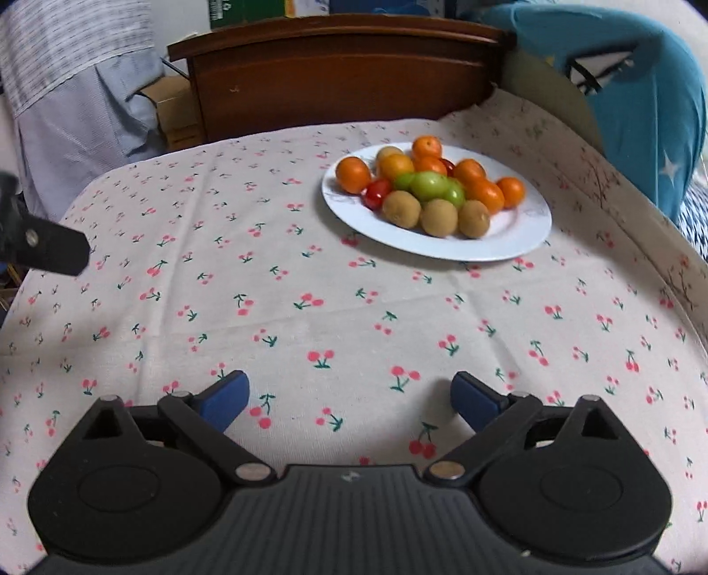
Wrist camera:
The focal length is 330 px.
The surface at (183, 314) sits 20 cm from the camera.
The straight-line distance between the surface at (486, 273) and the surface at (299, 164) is 23 cm.
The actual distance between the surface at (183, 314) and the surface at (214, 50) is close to 40 cm.
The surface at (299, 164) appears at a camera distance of 33 cm.
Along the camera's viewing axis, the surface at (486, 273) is 22 cm out.
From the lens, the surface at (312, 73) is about 38 cm away.
